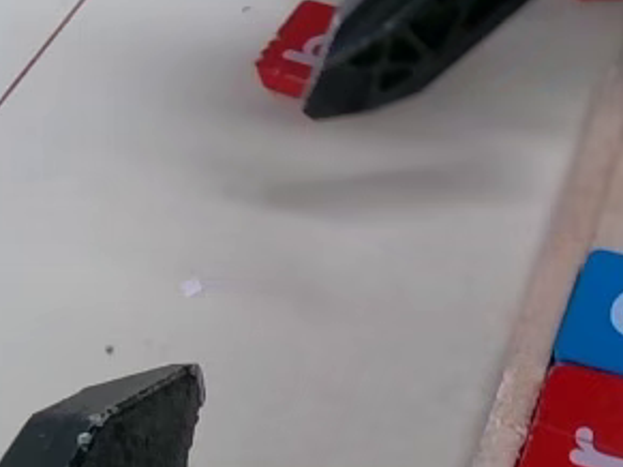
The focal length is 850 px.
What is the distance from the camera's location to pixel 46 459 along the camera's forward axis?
7.2 centimetres

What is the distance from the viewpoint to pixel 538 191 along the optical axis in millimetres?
211

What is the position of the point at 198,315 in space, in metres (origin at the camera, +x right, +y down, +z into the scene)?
(-0.028, 0.021, 0.213)

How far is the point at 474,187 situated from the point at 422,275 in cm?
2.9

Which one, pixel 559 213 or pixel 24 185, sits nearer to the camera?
pixel 559 213

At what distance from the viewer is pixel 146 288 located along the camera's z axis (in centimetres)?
22.3

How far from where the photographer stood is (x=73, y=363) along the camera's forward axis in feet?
0.702

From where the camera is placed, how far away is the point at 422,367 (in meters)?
0.189

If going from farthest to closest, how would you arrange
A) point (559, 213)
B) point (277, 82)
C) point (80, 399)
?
point (277, 82)
point (559, 213)
point (80, 399)

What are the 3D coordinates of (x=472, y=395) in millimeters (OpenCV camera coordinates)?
(35, 36, 182)

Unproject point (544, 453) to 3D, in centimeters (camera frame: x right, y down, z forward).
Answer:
(4.7, 4.4, 16.2)

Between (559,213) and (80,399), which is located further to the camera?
(559,213)

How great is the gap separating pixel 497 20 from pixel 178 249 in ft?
0.324

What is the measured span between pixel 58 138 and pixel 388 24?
0.385 feet

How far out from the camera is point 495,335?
18.9cm

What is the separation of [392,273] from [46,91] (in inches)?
5.42

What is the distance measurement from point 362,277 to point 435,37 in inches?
2.32

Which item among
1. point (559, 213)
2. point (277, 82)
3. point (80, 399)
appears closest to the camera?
point (80, 399)

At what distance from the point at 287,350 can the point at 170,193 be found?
6.5cm

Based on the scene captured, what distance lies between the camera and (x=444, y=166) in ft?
0.731

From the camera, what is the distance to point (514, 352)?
183 mm

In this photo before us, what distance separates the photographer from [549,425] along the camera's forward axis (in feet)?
0.541
